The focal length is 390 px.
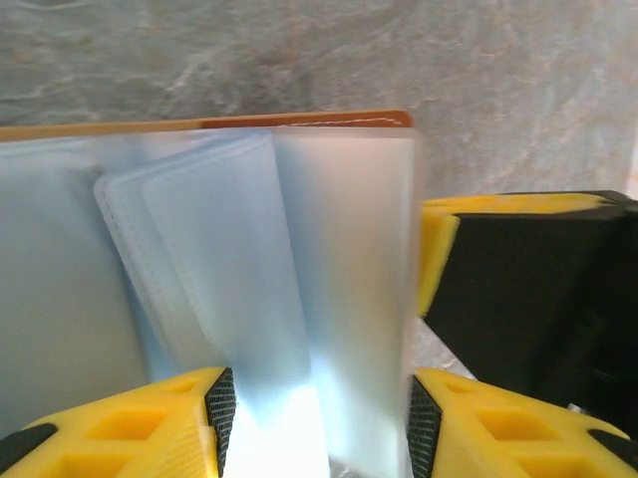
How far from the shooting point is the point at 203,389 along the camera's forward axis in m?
0.077

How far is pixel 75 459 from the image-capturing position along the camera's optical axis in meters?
0.058

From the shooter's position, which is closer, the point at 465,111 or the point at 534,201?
the point at 534,201

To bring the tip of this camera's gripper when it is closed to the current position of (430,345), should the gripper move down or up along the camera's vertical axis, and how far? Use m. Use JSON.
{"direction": "down", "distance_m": 0.019}

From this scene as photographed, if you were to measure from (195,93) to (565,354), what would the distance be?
113 millimetres

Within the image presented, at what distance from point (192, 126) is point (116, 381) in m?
0.065

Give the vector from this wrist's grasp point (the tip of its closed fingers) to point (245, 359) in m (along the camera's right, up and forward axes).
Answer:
(-0.019, 0.004, 0.008)

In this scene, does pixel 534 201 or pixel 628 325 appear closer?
pixel 628 325

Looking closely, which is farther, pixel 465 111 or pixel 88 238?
pixel 465 111

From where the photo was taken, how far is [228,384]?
9.3 centimetres

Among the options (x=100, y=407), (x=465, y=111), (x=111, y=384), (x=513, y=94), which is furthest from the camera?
(x=513, y=94)

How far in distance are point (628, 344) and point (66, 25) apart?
140 millimetres

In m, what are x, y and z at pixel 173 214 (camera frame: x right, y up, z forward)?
(-0.031, 0.006, 0.087)

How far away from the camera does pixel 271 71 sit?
4.41 inches

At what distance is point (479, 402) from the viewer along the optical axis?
2.81 inches

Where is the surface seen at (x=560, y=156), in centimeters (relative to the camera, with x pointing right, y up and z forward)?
(17.9, 6.0, 28.2)

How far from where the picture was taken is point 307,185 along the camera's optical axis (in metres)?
0.095

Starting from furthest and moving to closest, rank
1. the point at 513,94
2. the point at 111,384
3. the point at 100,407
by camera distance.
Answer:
the point at 513,94 → the point at 111,384 → the point at 100,407

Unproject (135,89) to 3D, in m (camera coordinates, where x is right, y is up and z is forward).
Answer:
(-0.041, 0.035, 0.089)

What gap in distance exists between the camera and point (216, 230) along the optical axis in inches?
3.57

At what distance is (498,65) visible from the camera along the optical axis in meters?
0.198

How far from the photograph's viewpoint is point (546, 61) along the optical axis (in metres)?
0.236

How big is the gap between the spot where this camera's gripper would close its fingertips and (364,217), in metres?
0.041

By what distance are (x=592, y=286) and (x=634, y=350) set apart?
17 millimetres

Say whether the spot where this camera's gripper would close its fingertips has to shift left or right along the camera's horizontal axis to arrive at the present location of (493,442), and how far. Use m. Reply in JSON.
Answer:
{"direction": "right", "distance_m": 0.026}

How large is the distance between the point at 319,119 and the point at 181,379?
3.35 inches

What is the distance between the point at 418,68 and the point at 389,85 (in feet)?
0.064
